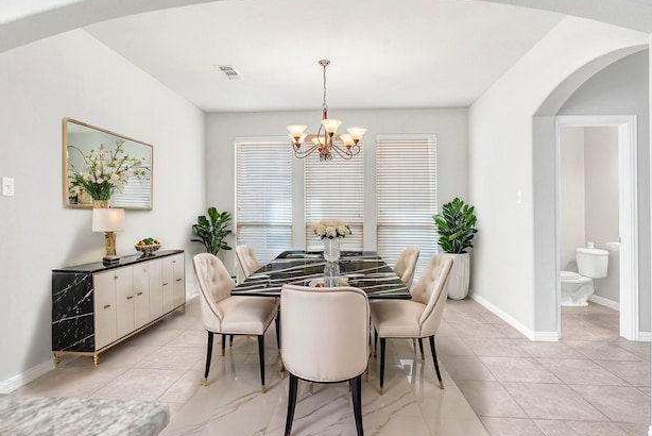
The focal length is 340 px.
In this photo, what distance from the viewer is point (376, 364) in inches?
114

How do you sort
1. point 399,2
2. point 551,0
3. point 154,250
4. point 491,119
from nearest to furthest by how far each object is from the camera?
point 551,0 < point 399,2 < point 154,250 < point 491,119

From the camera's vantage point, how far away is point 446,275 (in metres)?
2.38

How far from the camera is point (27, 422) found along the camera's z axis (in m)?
0.59

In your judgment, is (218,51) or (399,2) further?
(218,51)

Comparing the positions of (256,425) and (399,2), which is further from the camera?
(399,2)

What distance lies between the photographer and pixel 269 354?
10.1 ft

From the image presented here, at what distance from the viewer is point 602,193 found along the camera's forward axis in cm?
482

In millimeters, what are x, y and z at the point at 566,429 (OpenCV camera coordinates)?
(1440, 1263, 2058)

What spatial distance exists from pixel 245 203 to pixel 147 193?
6.07 feet

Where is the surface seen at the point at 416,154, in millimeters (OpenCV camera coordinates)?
(1464, -1024, 5473)

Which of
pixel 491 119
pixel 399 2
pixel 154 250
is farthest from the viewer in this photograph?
pixel 491 119

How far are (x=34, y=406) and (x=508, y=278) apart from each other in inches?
169

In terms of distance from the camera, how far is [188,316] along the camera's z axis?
165 inches

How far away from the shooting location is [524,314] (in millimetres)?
3614

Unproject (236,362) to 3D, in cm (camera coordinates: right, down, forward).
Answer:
(-78, 124, 292)

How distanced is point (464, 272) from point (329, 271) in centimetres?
294

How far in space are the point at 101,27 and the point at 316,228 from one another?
2.60 m

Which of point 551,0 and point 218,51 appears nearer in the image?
point 551,0

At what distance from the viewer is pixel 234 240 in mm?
5658

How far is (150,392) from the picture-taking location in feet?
7.91

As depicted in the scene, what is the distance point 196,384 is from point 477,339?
2663 millimetres

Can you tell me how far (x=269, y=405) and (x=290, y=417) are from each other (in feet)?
1.39
